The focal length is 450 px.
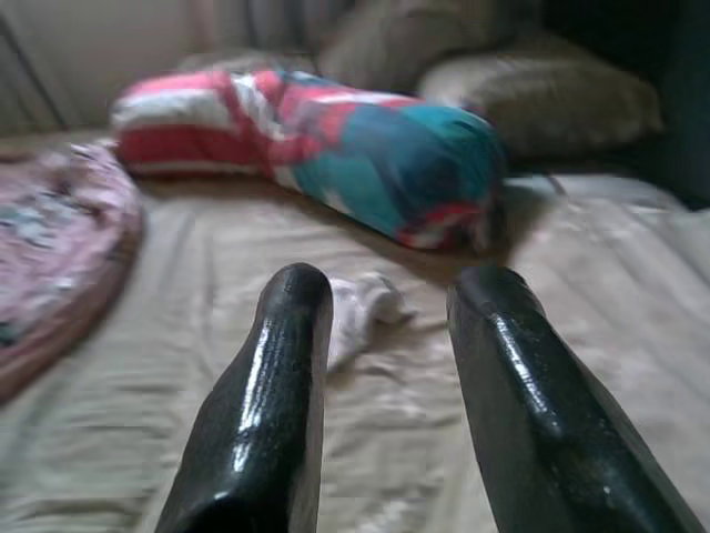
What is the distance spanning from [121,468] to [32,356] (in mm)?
213

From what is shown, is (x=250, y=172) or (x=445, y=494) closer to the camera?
(x=445, y=494)

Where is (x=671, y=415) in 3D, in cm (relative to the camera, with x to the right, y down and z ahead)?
(22.2, 10.6, 31.0)

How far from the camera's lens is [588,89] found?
743mm

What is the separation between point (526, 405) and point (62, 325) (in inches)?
25.94

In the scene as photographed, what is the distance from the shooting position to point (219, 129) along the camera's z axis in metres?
0.831

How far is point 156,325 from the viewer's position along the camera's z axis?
1.956ft

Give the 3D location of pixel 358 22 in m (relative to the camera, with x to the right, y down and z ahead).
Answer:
(0.002, -0.503, 0.911)

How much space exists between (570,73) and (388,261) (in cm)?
46.4

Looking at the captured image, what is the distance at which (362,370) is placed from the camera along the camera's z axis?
20.14 inches

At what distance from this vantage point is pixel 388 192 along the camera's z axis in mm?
597

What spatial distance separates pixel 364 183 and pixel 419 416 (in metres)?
0.325

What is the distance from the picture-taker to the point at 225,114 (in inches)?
32.34

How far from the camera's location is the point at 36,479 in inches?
17.10

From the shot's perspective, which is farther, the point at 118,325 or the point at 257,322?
the point at 118,325

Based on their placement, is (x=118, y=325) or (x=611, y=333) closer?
(x=611, y=333)

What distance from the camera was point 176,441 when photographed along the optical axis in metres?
0.455

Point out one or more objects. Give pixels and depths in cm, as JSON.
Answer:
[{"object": "white cloth", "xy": [361, 311], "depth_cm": 54.8}]
